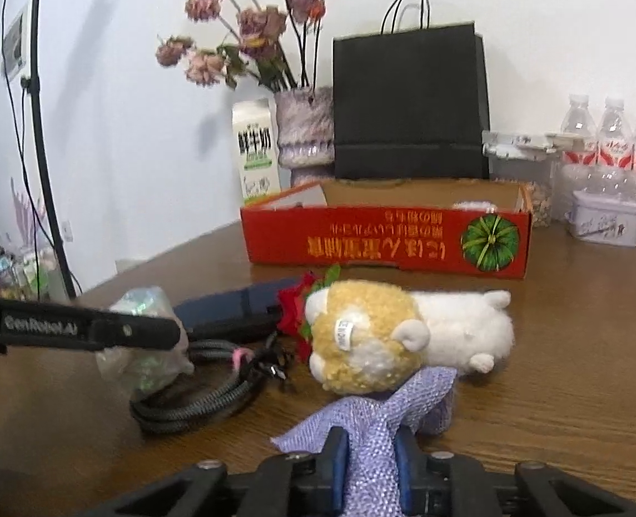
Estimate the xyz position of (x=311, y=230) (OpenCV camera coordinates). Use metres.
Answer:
(-0.007, -0.032, 0.467)

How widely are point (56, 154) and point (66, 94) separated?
0.265m

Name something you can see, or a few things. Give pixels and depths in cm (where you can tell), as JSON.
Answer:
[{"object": "yellow-and-white plush toy", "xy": [396, 335], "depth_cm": 18.4}, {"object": "black braided cable", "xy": [202, 399]}, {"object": "purple knit cloth", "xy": [368, 460], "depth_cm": 10.6}]

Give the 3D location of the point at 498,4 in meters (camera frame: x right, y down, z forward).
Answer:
(0.293, -0.475, 0.589)

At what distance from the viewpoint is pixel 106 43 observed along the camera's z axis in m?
1.117

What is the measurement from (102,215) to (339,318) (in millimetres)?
1430

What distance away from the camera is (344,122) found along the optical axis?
0.697 metres

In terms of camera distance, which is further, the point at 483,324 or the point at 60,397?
the point at 60,397

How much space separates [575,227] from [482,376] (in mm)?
410

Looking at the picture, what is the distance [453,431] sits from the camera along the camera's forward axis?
19.6cm

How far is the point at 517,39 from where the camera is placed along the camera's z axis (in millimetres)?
595

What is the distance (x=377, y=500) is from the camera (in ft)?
0.311

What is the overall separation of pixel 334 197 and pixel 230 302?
39.9 cm

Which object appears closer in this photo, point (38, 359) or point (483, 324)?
point (483, 324)

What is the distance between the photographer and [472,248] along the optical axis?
39.6 cm

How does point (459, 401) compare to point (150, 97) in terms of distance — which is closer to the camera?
point (459, 401)

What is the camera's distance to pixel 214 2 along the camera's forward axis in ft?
2.217

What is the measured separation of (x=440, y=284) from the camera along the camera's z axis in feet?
1.291
